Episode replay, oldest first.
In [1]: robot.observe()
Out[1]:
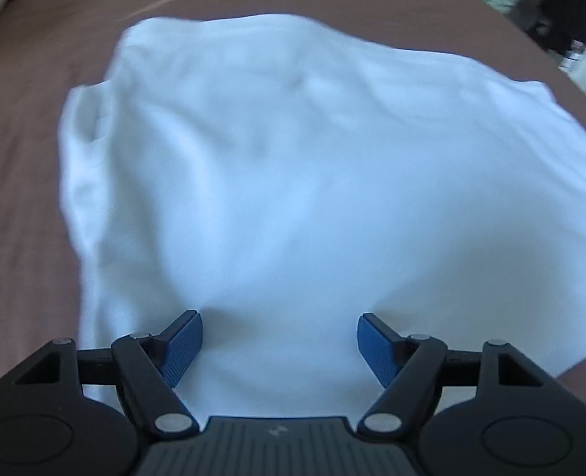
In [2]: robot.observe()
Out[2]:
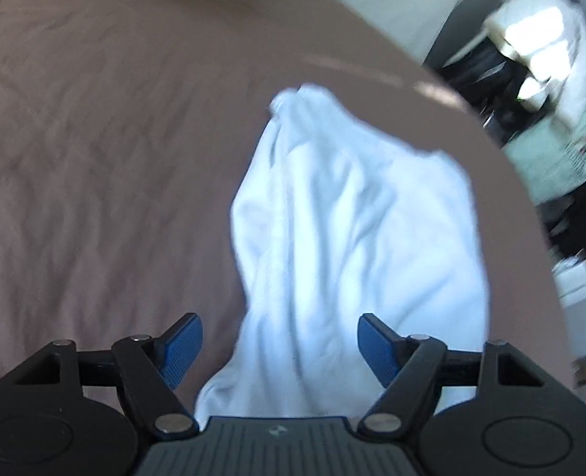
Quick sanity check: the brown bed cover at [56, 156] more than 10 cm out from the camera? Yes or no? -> Yes.
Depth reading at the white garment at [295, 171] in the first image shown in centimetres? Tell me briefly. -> I'd say 20.6 cm.
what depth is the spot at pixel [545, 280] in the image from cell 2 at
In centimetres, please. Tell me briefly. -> Estimated at 65.5 cm.
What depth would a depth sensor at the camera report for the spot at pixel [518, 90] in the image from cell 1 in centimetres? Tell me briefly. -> 33.6 cm or so.
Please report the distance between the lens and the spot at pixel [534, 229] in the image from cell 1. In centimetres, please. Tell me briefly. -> I'd estimate 22.9 cm.
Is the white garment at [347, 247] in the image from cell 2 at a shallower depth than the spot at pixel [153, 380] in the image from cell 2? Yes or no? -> No.
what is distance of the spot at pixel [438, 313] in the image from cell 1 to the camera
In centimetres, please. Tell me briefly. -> Roughly 17.8 cm.
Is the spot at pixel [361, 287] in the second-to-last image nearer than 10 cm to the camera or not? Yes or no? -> No.
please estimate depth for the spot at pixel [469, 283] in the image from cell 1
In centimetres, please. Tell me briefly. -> 19.3 cm.
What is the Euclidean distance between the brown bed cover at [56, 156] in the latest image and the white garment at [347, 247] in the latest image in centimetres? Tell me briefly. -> Just about 21.1 cm.
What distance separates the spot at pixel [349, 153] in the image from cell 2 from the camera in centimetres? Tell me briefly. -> Estimated at 32.7 cm.
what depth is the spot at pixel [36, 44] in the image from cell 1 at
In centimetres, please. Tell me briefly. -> 25.7 cm.
